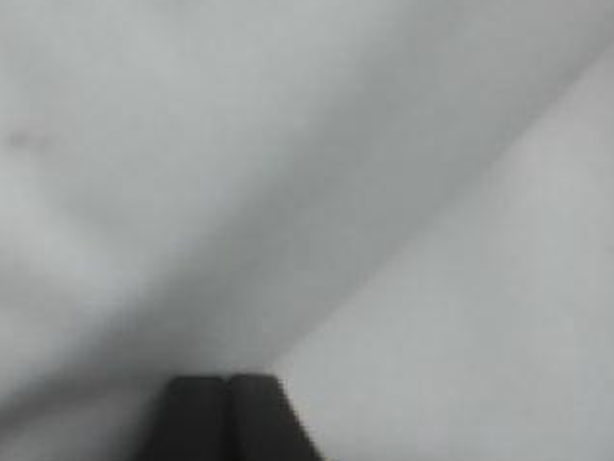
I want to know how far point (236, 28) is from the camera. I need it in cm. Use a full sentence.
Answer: Point (236, 28) lies at roughly 12.1 cm from the camera.
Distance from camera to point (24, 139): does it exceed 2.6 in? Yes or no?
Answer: Yes.
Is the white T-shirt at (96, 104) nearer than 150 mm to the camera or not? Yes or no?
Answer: Yes.
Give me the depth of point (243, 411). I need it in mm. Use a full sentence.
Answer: Point (243, 411) is at a depth of 105 mm.
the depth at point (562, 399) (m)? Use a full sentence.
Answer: From the viewpoint of this photo, point (562, 399) is 0.147 m away.
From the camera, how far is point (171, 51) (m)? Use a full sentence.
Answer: The estimated depth of point (171, 51) from the camera is 0.118 m.
